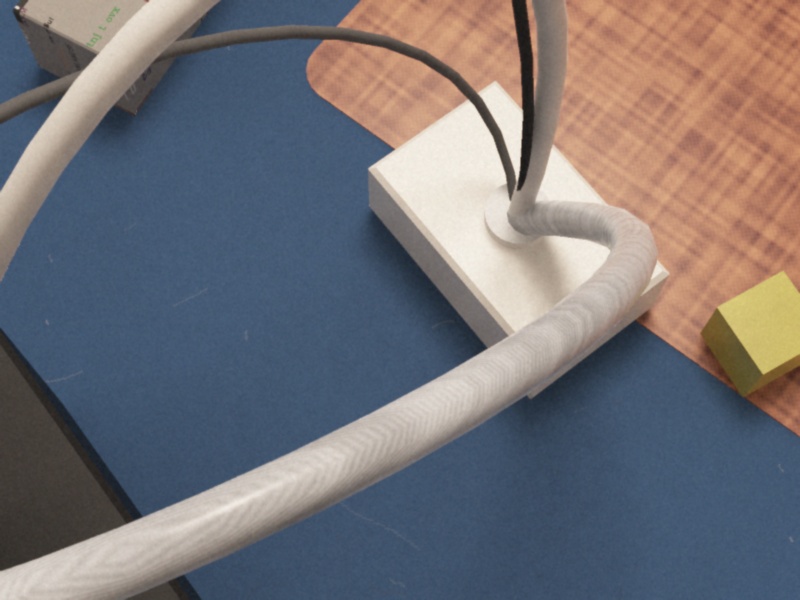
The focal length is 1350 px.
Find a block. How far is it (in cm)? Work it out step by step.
Pixel: (757, 333)
Edges: (739, 295), (784, 373)
Apparent size = √((784 - 739)² + (373 - 295)²) = 90 px
Real size ≈ 3.2 cm
Distance from the camera = focal length · real size / apparent size = 1350 · 3.2 / 90 = 48.0 cm
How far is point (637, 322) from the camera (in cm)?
48.3
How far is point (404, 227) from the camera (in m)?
0.472
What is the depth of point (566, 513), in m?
0.458
